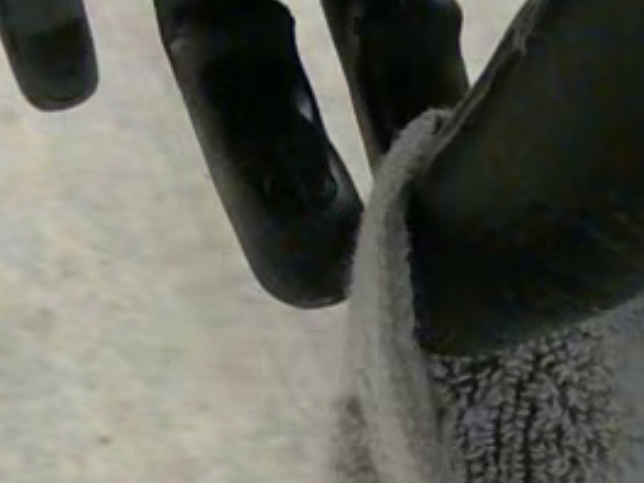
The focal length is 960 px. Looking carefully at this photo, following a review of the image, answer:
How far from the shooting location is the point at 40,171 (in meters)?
0.641

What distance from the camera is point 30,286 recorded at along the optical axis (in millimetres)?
615

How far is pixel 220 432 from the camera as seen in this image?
0.626 meters

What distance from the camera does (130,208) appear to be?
0.655m

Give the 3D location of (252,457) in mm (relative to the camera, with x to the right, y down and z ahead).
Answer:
(-46, 144, 628)

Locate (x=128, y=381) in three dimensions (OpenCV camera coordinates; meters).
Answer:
(-0.125, 0.091, 0.617)

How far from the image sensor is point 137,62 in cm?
68.9

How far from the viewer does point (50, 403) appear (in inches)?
23.44

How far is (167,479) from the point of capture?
1.984 feet

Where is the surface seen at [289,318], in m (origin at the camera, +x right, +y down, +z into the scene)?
(-0.023, 0.055, 0.669)

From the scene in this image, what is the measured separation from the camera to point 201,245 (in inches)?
26.12

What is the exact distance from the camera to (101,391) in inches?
23.95
